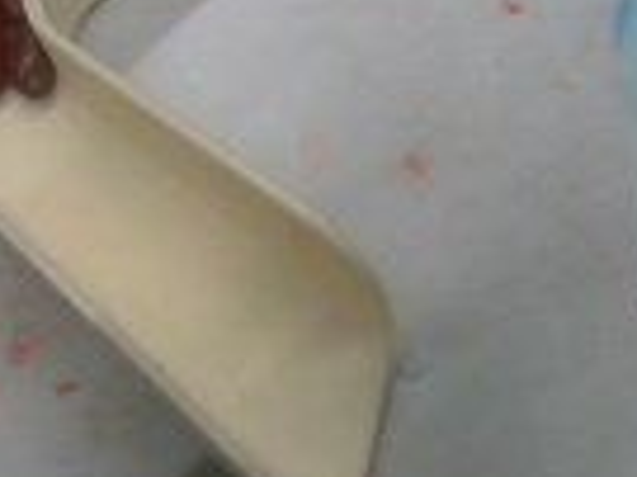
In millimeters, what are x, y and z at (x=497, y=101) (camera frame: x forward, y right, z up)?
(143, 24, 19)

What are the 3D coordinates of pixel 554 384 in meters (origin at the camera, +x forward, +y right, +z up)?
(0.126, 0.028, -0.017)

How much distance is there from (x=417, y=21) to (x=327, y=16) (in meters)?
0.013

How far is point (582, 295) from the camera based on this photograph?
0.428ft

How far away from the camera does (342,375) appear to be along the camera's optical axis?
0.129 m

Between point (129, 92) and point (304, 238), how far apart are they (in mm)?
30

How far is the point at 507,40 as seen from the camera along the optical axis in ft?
0.484

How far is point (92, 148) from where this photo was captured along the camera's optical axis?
0.485 feet

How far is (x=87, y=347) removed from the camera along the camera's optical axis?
135 mm

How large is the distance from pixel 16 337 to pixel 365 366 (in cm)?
4.7

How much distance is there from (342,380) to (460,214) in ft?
0.089

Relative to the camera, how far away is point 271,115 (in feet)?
0.482

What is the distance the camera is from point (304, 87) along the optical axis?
14.8 cm

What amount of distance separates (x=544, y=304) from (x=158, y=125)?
0.177 ft

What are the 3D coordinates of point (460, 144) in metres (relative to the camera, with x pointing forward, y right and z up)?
(0.141, 0.019, 0.013)

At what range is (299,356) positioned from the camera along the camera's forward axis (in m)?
0.131

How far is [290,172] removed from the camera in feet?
0.468
